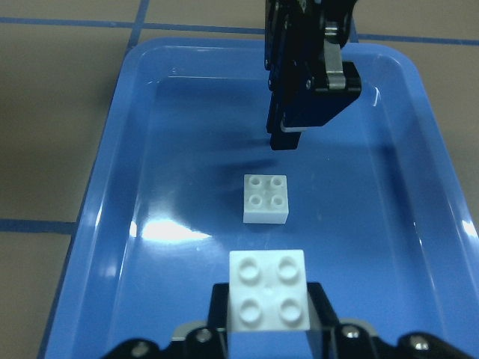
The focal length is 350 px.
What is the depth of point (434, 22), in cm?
39.3
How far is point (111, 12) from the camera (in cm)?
38.3
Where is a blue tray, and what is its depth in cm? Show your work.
Pixel: (379, 222)
Edge pixels: (86, 198), (463, 198)
Span in pixels = 463 - 86 = 377 px
True span ≈ 26.0 cm
Distance = focal length · true span / span in pixels = 350 · 26.0 / 377 = 24.1 cm
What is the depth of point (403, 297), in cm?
23.6
